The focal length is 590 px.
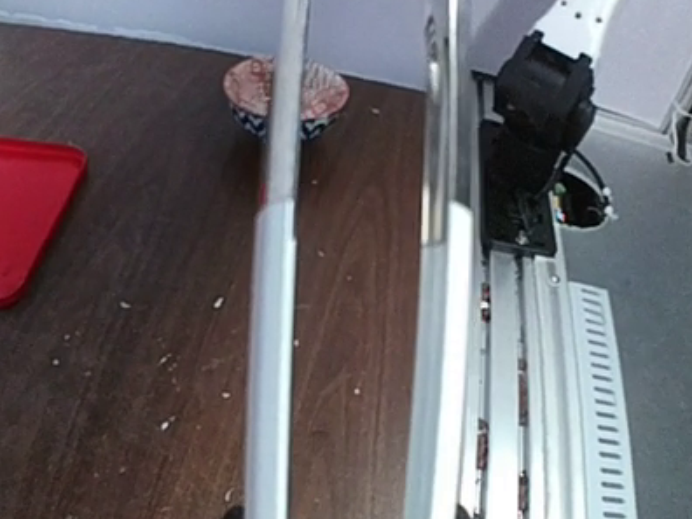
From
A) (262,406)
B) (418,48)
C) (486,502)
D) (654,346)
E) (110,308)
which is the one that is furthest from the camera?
(418,48)

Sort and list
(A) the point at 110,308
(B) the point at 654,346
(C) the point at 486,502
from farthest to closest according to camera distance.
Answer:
(B) the point at 654,346
(A) the point at 110,308
(C) the point at 486,502

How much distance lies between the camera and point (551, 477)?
1.170 feet

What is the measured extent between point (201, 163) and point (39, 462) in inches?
11.95

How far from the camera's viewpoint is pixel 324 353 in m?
0.40

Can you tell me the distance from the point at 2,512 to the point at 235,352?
18.8cm

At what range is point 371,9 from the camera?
671mm

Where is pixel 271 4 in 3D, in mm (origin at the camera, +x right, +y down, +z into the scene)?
(-93, -318, 685)

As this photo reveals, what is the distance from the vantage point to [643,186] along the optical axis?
1.997ft

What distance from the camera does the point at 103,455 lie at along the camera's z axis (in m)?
0.33

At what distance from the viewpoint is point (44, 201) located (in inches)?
18.14

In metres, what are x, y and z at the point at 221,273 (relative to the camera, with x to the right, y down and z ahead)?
(-0.095, 0.011, 0.440)

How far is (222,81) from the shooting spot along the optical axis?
627mm

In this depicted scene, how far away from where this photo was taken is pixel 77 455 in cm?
32.3

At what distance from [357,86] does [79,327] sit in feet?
1.39

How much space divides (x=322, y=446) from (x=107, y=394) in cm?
14.3

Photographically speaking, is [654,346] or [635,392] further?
[654,346]

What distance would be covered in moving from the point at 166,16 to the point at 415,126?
0.38 m

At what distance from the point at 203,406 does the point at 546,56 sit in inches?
14.91

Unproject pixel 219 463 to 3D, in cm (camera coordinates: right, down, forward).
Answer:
(-7.6, 12.4, 33.8)

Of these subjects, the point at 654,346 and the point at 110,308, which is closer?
the point at 110,308

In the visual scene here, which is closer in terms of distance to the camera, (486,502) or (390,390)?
(486,502)

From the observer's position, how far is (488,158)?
570 millimetres
